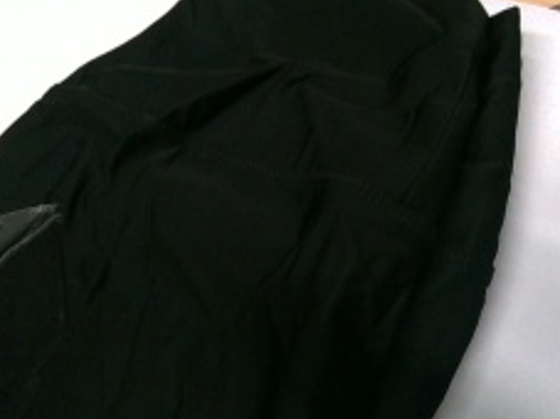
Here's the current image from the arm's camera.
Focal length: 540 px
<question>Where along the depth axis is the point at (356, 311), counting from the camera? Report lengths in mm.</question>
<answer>145 mm</answer>
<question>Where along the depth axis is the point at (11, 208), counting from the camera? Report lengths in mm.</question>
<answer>203 mm</answer>
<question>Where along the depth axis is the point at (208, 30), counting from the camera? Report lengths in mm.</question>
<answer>243 mm</answer>
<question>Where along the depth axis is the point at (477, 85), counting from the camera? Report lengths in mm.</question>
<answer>182 mm</answer>
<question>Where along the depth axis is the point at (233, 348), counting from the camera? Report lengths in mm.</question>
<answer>157 mm</answer>
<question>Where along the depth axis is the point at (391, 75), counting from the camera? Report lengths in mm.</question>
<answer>199 mm</answer>
